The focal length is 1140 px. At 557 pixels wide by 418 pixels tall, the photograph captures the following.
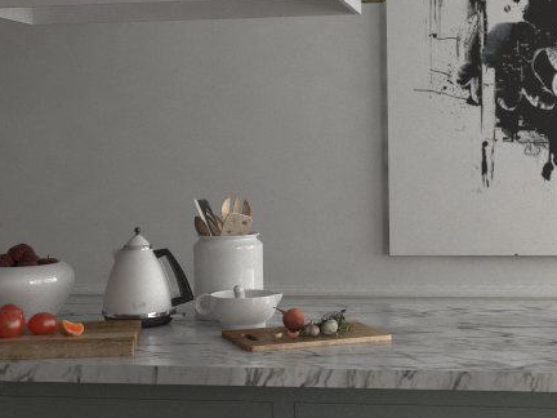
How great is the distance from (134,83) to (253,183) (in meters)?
0.59

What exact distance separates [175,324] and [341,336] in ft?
1.57

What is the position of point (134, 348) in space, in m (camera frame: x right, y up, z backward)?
(-0.30, -0.29, -2.43)

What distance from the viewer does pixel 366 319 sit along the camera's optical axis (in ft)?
9.18

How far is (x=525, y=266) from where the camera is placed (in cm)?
404

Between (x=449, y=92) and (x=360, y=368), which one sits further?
(x=449, y=92)

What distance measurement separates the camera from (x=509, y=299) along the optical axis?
406 cm

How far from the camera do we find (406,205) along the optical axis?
407cm

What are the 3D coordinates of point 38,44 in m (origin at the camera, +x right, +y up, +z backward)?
(-0.91, 0.62, -4.36)

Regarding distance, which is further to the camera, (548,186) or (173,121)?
(173,121)

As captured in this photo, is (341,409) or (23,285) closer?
(341,409)

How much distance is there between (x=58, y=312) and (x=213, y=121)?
1.40 m

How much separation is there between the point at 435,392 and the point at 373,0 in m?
1.15

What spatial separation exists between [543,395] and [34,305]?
119cm

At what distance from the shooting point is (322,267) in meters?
4.19

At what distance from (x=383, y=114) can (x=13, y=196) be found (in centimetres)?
145

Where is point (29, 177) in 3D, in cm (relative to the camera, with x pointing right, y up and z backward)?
(-95, 12, -439)

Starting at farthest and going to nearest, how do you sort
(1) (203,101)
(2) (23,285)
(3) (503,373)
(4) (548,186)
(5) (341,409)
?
(1) (203,101)
(4) (548,186)
(2) (23,285)
(5) (341,409)
(3) (503,373)

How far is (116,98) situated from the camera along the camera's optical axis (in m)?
4.31

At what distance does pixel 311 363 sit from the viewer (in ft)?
7.43

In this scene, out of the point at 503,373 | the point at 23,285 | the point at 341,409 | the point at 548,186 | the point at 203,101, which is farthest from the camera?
the point at 203,101

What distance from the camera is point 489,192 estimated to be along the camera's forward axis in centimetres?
401

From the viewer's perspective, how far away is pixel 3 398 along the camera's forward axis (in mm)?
2448
